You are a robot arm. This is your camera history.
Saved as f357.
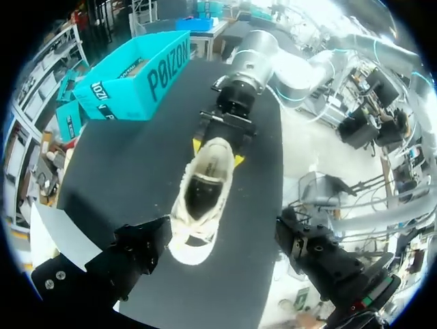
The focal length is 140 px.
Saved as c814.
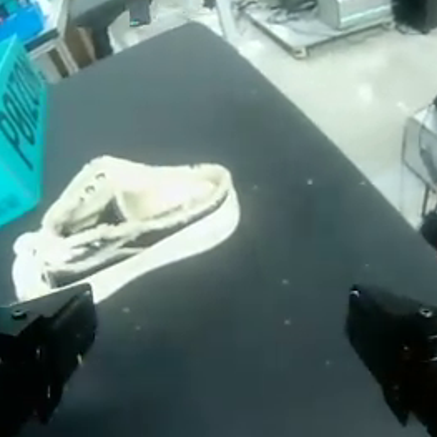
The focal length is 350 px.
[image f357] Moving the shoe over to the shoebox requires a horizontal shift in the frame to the left.
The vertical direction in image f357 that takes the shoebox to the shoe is down.
